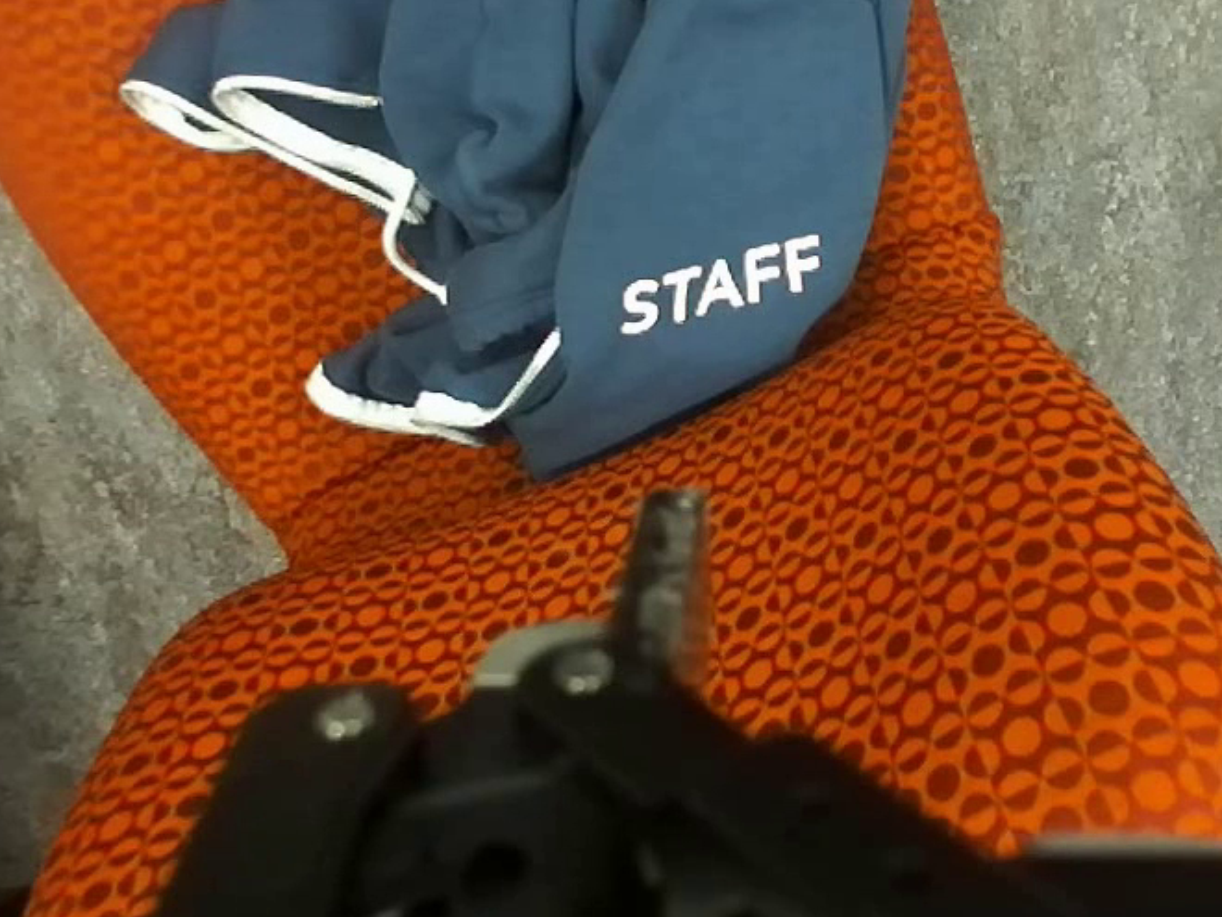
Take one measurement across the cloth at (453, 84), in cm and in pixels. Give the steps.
Physical span ~ 38.9 cm
Opposite edges: (126, 84), (900, 84)
Span in pixels = 900 - 126 = 774 px
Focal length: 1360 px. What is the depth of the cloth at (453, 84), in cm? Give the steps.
Distance from the camera = focal length * physical span / span in pixels = 1360 * 38.9 / 774 = 68.4 cm
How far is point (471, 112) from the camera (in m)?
0.63
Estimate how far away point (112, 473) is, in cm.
137.0
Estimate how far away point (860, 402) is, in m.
0.58
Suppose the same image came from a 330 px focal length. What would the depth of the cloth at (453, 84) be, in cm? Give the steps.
Distance from the camera = focal length * physical span / span in pixels = 330 * 38.9 / 774 = 16.6 cm
